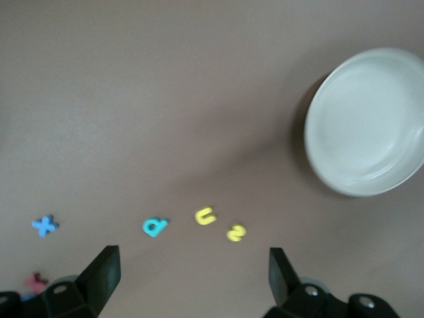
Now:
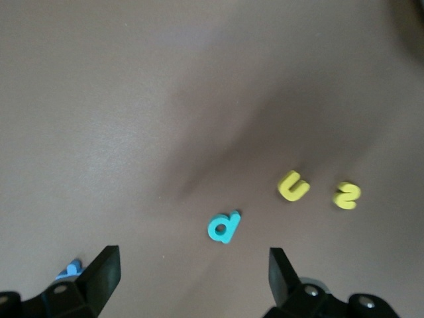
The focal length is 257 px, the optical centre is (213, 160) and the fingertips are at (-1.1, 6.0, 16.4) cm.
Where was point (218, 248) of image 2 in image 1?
[147, 238]
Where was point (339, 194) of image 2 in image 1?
[232, 230]
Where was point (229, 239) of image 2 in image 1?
[155, 235]
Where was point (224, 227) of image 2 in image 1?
[154, 226]
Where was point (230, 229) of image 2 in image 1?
[158, 229]
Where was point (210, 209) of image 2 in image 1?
[148, 212]
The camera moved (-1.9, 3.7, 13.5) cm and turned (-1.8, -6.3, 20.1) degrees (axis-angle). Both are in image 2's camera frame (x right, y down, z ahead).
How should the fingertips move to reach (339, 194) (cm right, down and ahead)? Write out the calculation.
In image 1: (232, 230)
Lens distortion: small
With the camera's turn undone = (232, 230) rotated by (1.8, 6.3, -20.1) degrees = (282, 207)
Disparity in x = 282 - 339 = -57 px
Pixels from centre = 282 - 213 = 69 px
Depth = (focal length · move right - pixels from centre · move ahead) / disparity = (257 · (-1.9) - 69 · 13.5) / (-57) = (-488.3 - 931.5) / (-57) = -1419.8 / (-57) = 24.9 cm
Right of the camera = (x - centre x) · depth / focal length = (339 - 213) · 24.9 / 257 = 12.2 cm
Down from the camera = (y - centre y) · depth / focal length = (194 - 160) · 24.9 / 257 = 3.3 cm
From the fingertips = (right, down, depth) - fingertips = (12.2, 3.3, 24.9) - (-1.1, 6.0, 16.4) = (13.3, -2.7, 8.5) cm
Between the fingers? no
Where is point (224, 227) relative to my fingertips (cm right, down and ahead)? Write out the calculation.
In image 1: (154, 226)
Lens distortion: small
With the camera's turn undone = (154, 226) rotated by (1.8, 6.3, -20.1) degrees = (207, 228)
Disparity in x = 207 - 224 = -17 px
Pixels from centre = 207 - 213 = -6 px
Depth = (focal length · move right - pixels from centre · move ahead) / disparity = (257 · (-1.9) - (-6) · 13.5) / (-17) = (-488.3 - (-81)) / (-17) = -407.3 / (-17) = 24.0 cm
Right of the camera = (x - centre x) · depth / focal length = (224 - 213) · 24.0 / 257 = 1.0 cm
Down from the camera = (y - centre y) · depth / focal length = (227 - 160) · 24.0 / 257 = 6.3 cm
From the fingertips = (right, down, depth) - fingertips = (1.0, 6.3, 24.0) - (-1.1, 6.0, 16.4) = (2.1, 0.3, 7.6) cm
Between the fingers? no
